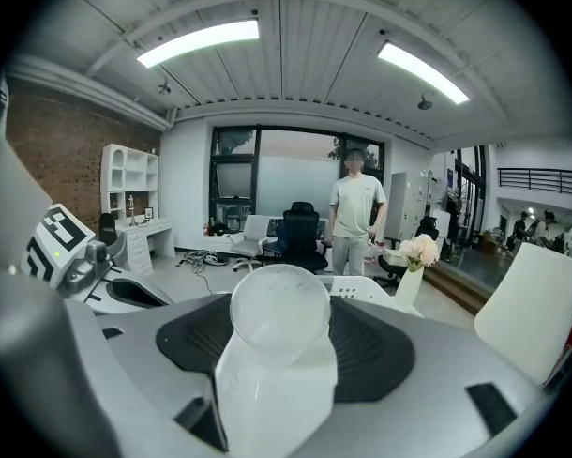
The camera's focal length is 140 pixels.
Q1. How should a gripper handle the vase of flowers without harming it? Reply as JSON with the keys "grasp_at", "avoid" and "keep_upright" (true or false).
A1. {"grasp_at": "body of the vase", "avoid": "squeezing the blooms", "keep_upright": true}

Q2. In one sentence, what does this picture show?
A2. A fisheye view from a gripper holding a pale, translucent round object in a bright room, with office chairs, white shelves, a vase of flowers and a person standing in front of large windows.

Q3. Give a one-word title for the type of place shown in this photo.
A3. Office

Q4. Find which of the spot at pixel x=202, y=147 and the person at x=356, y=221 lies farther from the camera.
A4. the spot at pixel x=202, y=147

